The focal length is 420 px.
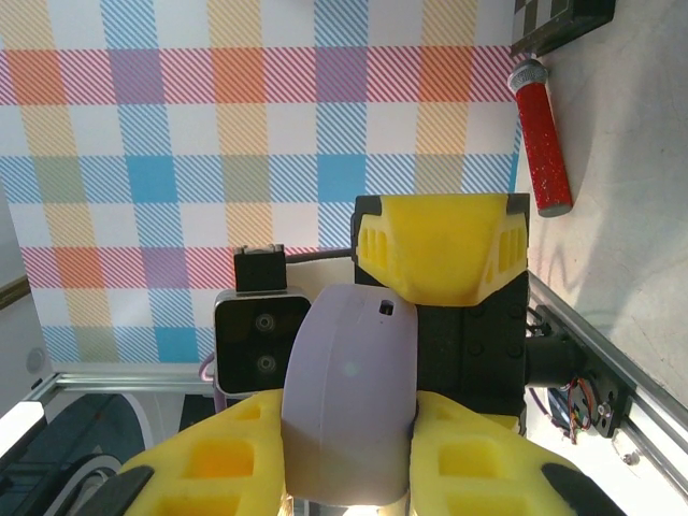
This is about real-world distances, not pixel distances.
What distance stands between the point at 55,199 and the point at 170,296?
0.280 m

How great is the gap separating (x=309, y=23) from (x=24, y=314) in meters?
2.260

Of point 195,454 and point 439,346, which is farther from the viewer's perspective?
point 439,346

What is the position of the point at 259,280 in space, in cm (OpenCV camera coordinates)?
(-3.4, 0.9, 18.4)

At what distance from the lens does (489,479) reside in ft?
0.204

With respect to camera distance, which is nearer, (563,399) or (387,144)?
(563,399)

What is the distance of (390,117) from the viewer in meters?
0.731

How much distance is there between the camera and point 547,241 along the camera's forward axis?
1.948 feet

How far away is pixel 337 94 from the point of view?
0.720 m

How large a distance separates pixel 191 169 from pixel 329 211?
262 mm

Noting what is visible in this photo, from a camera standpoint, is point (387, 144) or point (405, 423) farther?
point (387, 144)

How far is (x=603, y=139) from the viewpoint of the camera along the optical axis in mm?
462

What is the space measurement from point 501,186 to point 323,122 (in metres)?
0.342

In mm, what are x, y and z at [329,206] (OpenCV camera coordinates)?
(-17, -97, 785)

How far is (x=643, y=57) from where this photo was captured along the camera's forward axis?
40.0 centimetres

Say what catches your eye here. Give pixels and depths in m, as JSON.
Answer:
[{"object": "red glitter tube", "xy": [541, 134], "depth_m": 0.551}]

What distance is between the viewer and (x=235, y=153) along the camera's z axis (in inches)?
29.80

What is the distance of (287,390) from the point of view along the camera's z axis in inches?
3.28
